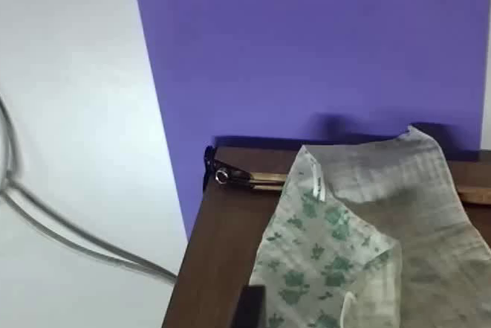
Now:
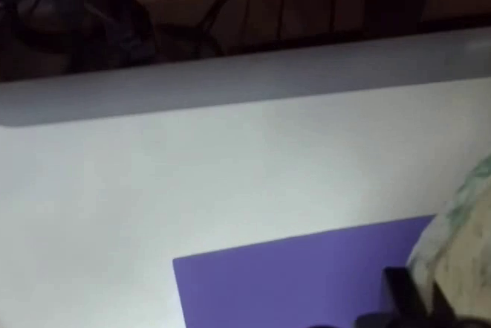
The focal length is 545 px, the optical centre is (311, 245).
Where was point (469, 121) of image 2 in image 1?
out of view
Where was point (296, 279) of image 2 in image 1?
[255, 7]
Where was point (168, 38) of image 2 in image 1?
out of view
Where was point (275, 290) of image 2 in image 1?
[233, 17]
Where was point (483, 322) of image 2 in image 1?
on the gripper
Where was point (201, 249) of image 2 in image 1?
out of view
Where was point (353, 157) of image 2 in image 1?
out of view
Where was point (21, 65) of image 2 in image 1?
out of view
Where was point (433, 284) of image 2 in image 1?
on the gripper
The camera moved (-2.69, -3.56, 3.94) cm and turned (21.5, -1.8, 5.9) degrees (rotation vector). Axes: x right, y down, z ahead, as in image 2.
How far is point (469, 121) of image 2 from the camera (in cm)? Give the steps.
Same point in image 1: out of view, so can't triangulate
Depth ≈ 37.0 cm
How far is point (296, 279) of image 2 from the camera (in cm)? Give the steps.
Same point in image 1: (255, 7)
Lens distortion: small
Without the rotation = (255, 7) rotated by (-21.5, 1.8, -5.9) degrees = (264, 231)
Disparity in y = 231 − 279 = -48 px
Pixels from centre = 231 − 245 = -14 px
Depth = (focal length × move down − pixels from centre × move ahead) ÷ disparity = (545 × (-3.56) − (-14) × 3.94) ÷ (-48) = (-1940.2 − (-55.16)) ÷ (-48) = -1885.04 ÷ (-48) = 39.3 cm
